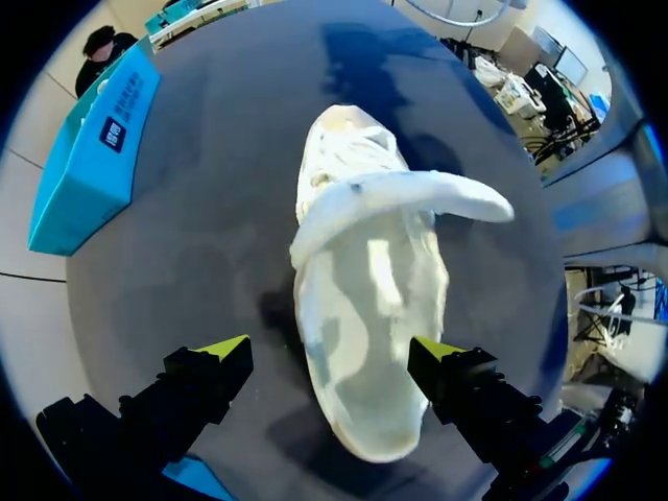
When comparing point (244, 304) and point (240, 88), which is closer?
point (244, 304)

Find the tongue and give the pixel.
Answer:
[438, 192]

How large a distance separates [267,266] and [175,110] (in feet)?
1.10

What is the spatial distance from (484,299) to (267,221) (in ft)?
0.85

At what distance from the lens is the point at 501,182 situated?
0.741ft

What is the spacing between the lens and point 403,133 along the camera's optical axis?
9.18 inches

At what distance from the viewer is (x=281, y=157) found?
229 millimetres

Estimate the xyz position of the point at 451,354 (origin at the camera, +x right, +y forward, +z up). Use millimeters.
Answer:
(48, 73, -39)

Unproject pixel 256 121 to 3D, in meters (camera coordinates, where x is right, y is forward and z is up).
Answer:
(-0.099, 0.237, 0.175)

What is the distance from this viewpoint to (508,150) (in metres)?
0.23

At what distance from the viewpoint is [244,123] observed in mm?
237

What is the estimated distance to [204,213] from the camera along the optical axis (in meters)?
0.22

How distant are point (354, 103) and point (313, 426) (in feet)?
1.30

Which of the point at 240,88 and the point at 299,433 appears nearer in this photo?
the point at 299,433

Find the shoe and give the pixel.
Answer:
[365, 303]

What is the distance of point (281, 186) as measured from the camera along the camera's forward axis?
0.23 metres

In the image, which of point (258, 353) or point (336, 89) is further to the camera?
point (336, 89)

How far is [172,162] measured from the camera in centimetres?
23.2

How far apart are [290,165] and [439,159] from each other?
17.9 centimetres
